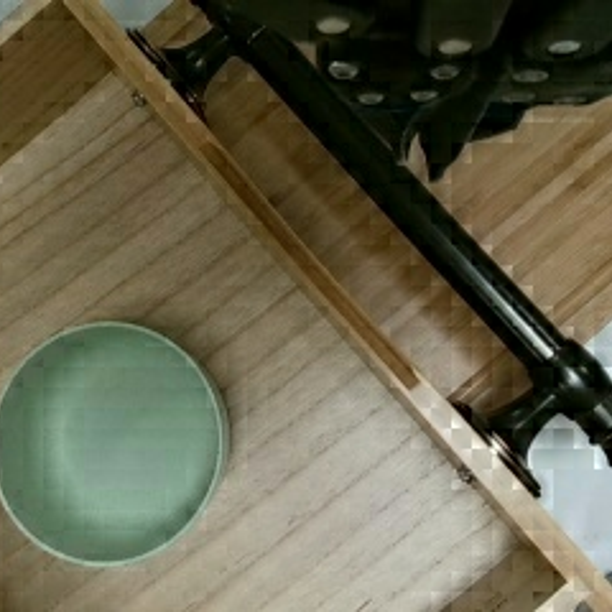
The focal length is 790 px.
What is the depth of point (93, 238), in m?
0.434
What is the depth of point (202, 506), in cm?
38.3
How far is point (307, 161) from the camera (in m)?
0.443
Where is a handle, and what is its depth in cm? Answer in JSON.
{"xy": [432, 235], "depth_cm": 36.1}
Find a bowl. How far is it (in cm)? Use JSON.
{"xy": [108, 442], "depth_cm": 41.8}
